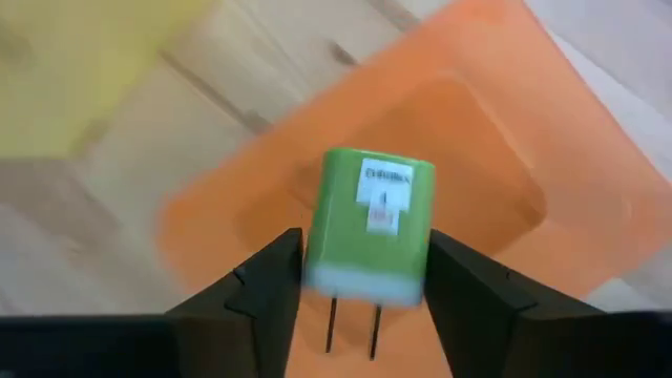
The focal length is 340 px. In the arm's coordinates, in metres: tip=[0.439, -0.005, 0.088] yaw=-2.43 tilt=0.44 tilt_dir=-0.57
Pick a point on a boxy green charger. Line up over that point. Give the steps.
Boxy green charger: at (370, 227)
Spot straight below the gripper: (368, 247)
Offset right in the image ≈ 0.001 m
Offset up in the image ≈ 0.007 m
Image right, in the arm's axes = (cos(yaw), sin(yaw)) = (cos(-2.43), sin(-2.43)) = (-0.757, -0.653)
Image up, in the arm's axes = (-sin(yaw), cos(yaw)) = (0.653, -0.757)
Move = offset right * image right + offset up * image up = 0.001 * (-0.757, -0.653) + 0.007 * (0.653, -0.757) = (0.004, -0.006) m
New position = tip + move = (0.439, -0.005) + (0.004, -0.006) = (0.443, -0.011) m
Length of the move = sqrt(0.004^2 + (-0.006)^2) = 0.007 m
Lined up before the move (within 0.02 m)? 0.007 < 0.02, so yes
